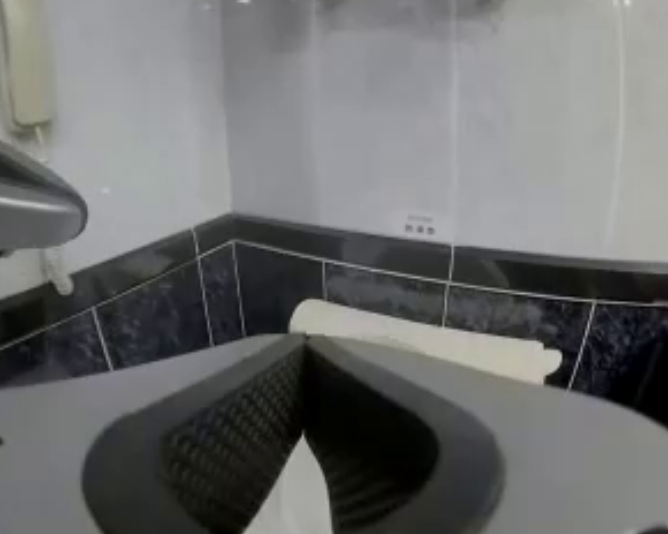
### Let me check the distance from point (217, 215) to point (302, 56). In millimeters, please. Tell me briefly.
roughly 363mm

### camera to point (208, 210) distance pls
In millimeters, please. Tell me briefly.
It's 668mm away.

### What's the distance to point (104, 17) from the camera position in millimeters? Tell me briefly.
Looks like 359mm.

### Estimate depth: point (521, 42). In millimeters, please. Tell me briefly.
Its depth is about 370mm.

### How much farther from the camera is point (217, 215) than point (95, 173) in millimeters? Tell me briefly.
Around 254mm, I think.

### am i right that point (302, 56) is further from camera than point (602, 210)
Yes.

